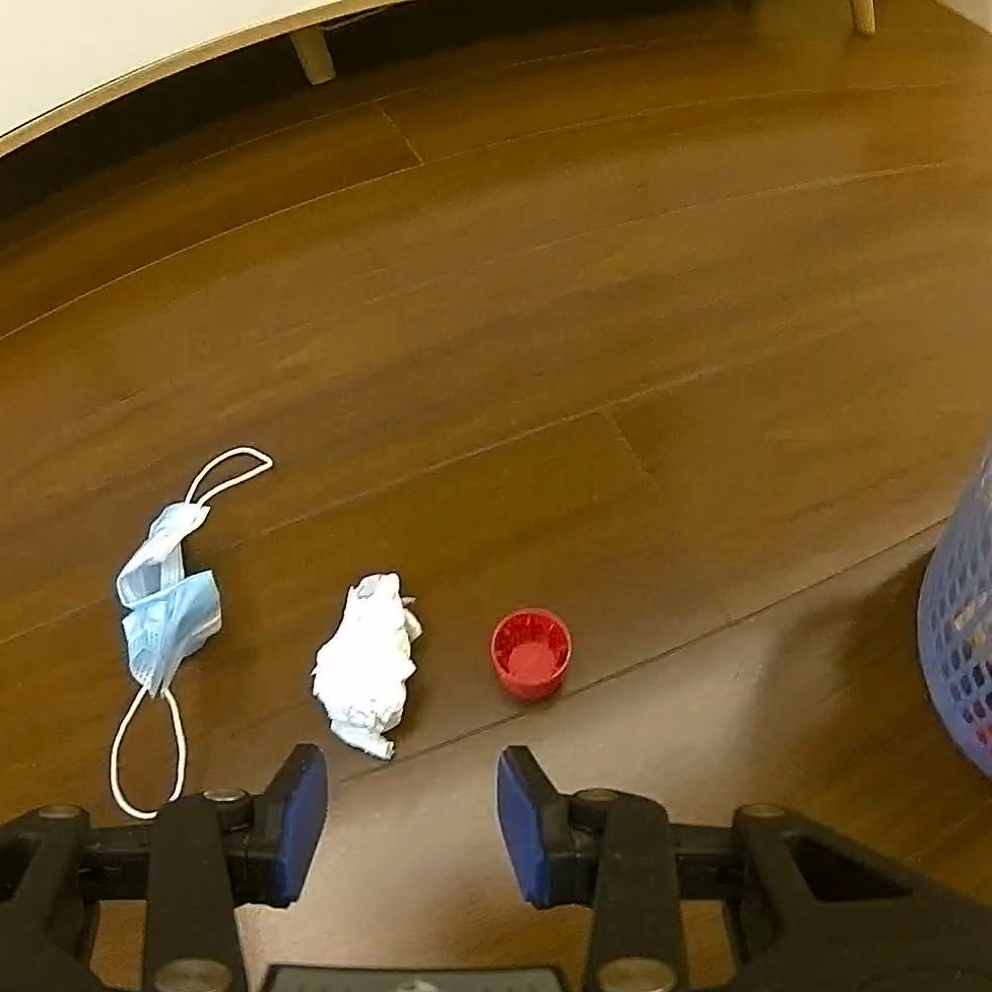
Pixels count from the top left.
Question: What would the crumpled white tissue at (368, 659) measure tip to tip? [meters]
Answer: 0.080 m.

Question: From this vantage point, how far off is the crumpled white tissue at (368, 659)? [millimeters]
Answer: 330 mm.

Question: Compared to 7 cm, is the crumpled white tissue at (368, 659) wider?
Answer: No.

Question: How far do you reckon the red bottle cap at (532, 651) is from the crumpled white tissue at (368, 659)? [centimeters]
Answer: 7.5 cm.

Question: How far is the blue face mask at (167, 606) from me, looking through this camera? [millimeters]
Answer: 324 mm.

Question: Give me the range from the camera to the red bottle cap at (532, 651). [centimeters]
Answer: 34.1 cm.

